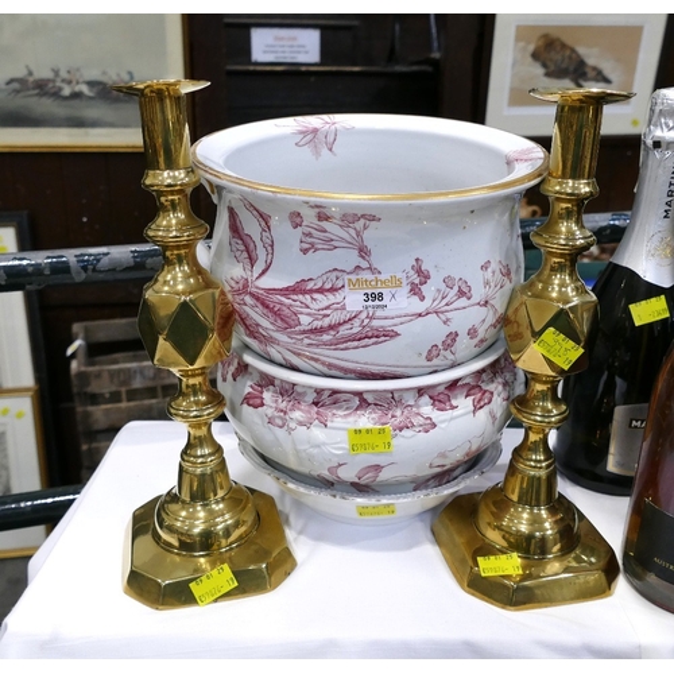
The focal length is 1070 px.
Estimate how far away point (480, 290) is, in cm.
65.7
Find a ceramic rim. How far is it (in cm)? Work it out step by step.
Position in the image: (413, 196)
Endpoints: (194, 166), (545, 171)
Size in the image = √((545 - 194)² + (171 - 166)²) = 351 px
Physical size ≈ 20.8 cm
Distance = focal length · physical size / size in the image = 1070 · 20.8 / 351 = 63.4 cm
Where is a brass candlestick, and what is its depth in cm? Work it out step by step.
Position in the image: (192, 352)
Endpoints: (163, 81), (208, 599)
Size in the image = √((208 - 163)² + (599 - 81)²) = 520 px
Physical size ≈ 34.0 cm
Distance = focal length · physical size / size in the image = 1070 · 34.0 / 520 = 70.0 cm
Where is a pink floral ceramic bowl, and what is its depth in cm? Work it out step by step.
Position in the image: (368, 239)
Endpoints: (215, 233), (519, 241)
Size in the image = √((519 - 215)² + (241 - 233)²) = 304 px
Physical size ≈ 18.6 cm
Distance = focal length · physical size / size in the image = 1070 · 18.6 / 304 = 65.5 cm
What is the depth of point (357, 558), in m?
0.739
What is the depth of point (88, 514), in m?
0.782
